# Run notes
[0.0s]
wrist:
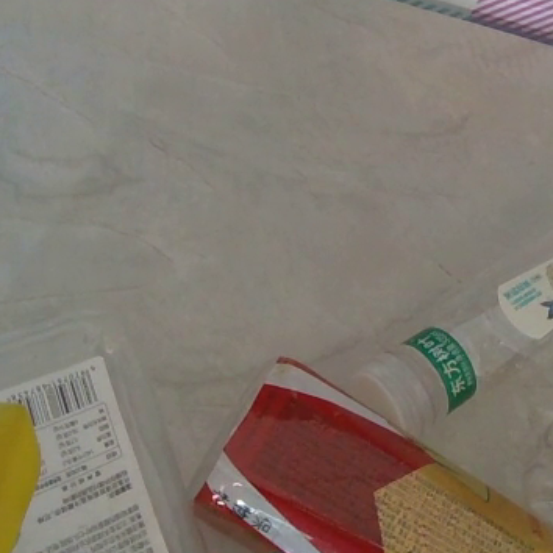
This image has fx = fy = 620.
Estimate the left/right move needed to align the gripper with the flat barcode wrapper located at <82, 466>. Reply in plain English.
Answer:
Something like 9.2 centimetres to the left.
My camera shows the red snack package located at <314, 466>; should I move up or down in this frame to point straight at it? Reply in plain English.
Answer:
In the picture, down.
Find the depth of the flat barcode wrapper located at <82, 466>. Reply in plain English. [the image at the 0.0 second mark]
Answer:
About 21.9 centimetres from the camera.
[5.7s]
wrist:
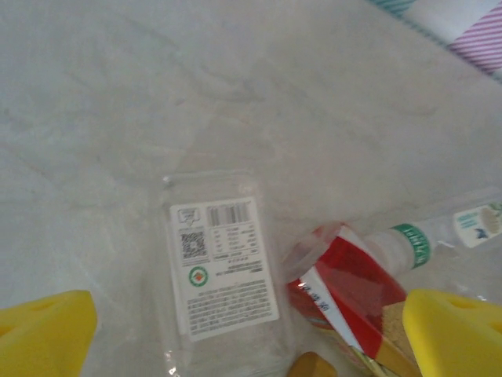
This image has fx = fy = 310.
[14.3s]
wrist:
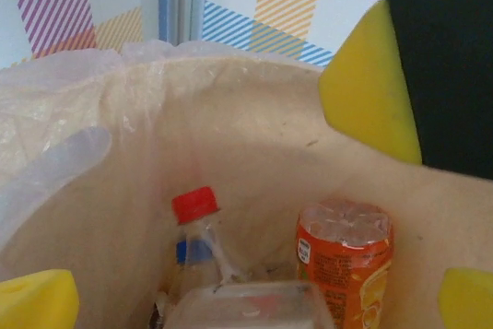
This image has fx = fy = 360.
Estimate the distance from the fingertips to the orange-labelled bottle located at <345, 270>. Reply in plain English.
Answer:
About 14.0 centimetres.
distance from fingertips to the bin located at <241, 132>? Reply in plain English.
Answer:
Estimated at 16.9 centimetres.
